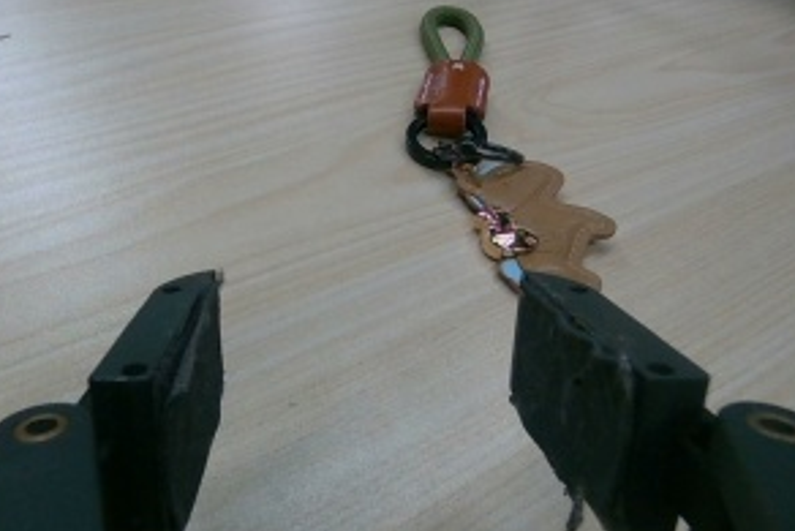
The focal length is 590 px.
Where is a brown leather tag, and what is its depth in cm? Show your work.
Position in the image: (515, 189)
Endpoints: (465, 197), (607, 236)
Size in pixels = √((607 - 465)² + (236 - 197)²) = 147 px
True size ≈ 4.2 cm
Distance from the camera = focal length × true size / size in pixels = 590 × 4.2 / 147 = 16.9 cm
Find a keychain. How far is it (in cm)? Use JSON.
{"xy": [540, 232], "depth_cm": 17.1}
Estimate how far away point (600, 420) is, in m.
0.07
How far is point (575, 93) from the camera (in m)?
0.24
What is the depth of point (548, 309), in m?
0.09
